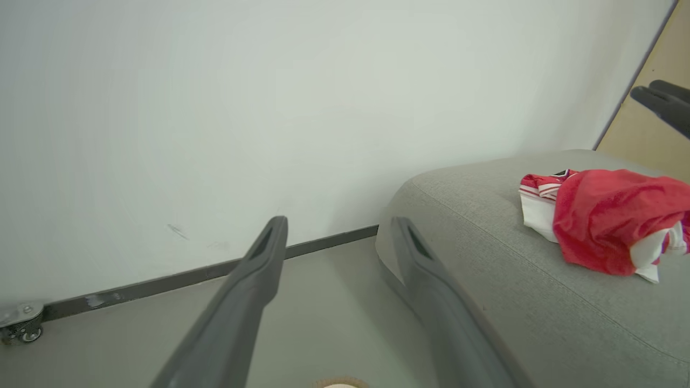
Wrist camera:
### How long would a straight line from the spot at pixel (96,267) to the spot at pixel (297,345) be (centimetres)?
The real-world distance between the spot at pixel (96,267) and the spot at pixel (297,345) is approximately 49 cm.

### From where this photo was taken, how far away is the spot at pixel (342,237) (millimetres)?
In this image, the depth of the spot at pixel (342,237) is roughly 916 mm.

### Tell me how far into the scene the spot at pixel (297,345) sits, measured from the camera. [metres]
The spot at pixel (297,345) appears at a camera distance of 0.61 m.

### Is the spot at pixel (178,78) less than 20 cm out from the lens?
no

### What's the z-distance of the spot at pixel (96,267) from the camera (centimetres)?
From the lens, the spot at pixel (96,267) is about 57 cm away.

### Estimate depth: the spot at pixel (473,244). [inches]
The range from the camera to the spot at pixel (473,244) is 19 in.

